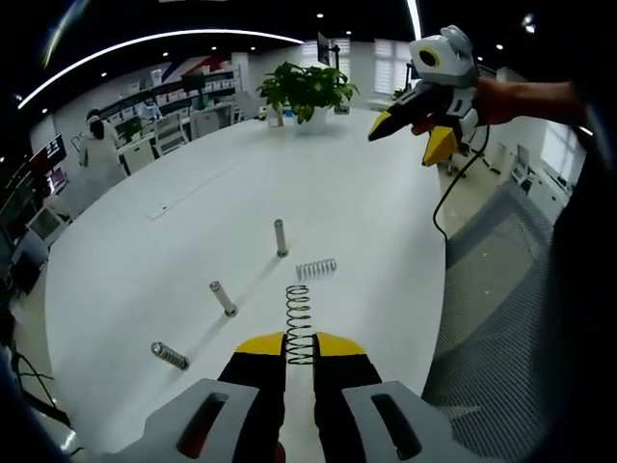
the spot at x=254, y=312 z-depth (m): 0.229
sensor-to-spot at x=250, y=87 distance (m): 5.303
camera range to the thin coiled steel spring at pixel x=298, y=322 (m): 0.219
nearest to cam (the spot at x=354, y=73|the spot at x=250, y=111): spot at x=250, y=111
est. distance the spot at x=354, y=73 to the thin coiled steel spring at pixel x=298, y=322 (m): 6.223
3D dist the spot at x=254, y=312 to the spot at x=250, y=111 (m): 1.702
